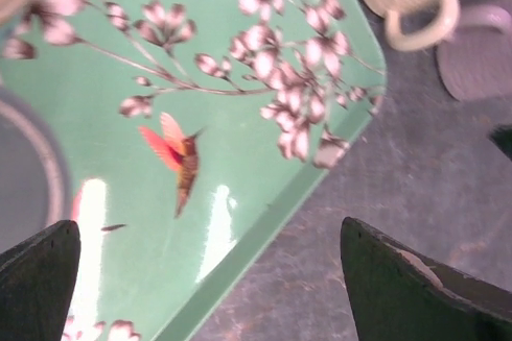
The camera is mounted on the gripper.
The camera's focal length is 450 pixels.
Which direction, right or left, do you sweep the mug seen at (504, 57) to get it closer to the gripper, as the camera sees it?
left
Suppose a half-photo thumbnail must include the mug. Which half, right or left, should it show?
right
